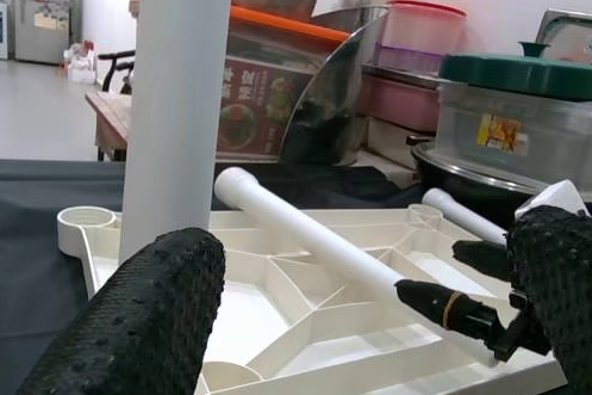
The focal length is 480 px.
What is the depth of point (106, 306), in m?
0.069
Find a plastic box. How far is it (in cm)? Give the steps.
Position in the image: (538, 139)
Endpoints: (541, 180), (555, 99)
Size in the image = sqrt((555 - 541)^2 + (180 - 99)^2) = 82 px
Real size ≈ 13.6 cm
Depth = focal length * real size / size in the image = 480 * 13.6 / 82 = 79.6 cm
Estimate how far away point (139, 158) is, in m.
0.190
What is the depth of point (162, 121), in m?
0.186
